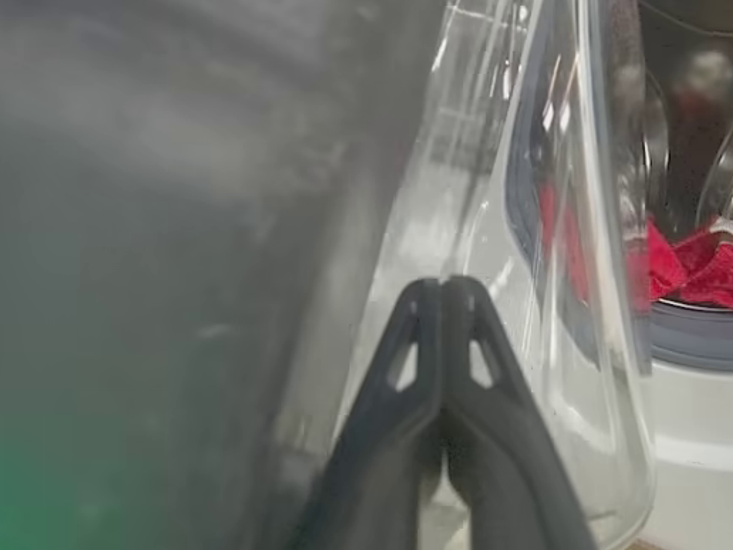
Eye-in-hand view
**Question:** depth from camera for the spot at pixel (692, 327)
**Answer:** 20.3 inches

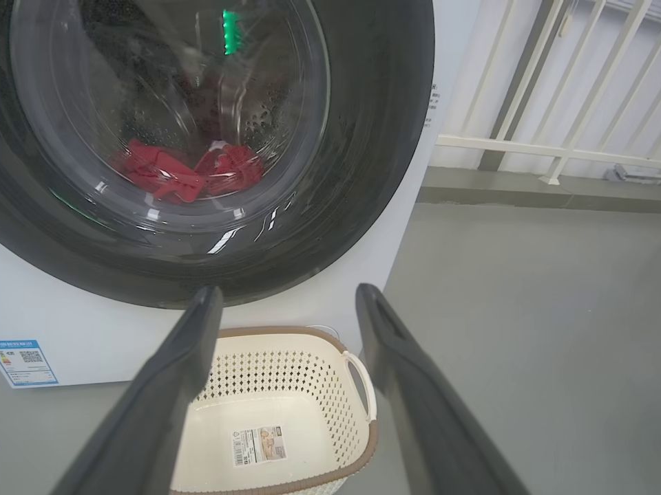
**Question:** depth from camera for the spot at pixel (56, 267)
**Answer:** 13.1 inches

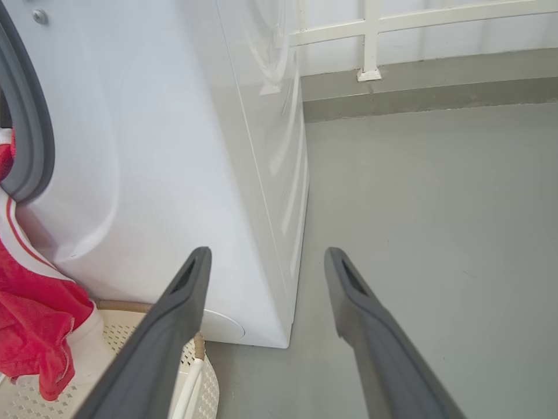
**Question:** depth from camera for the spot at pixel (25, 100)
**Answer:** 8.0 inches

